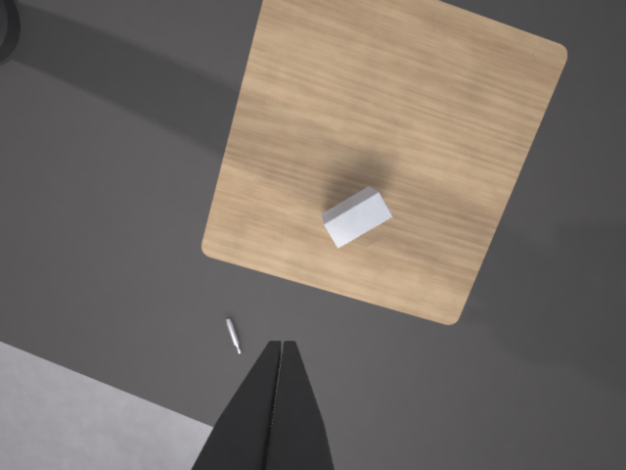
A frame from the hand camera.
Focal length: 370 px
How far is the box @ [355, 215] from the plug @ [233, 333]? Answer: ~22.0 cm
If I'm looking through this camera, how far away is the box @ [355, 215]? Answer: ~37.5 cm
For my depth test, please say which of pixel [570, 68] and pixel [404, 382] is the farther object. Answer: pixel [404, 382]
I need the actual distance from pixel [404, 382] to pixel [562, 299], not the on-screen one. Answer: ~22.8 cm
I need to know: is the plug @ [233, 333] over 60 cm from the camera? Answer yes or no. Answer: no
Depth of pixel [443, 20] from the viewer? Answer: ~39.8 cm
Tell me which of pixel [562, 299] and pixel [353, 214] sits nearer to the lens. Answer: pixel [353, 214]
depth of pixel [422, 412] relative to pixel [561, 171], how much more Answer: ~6.6 cm
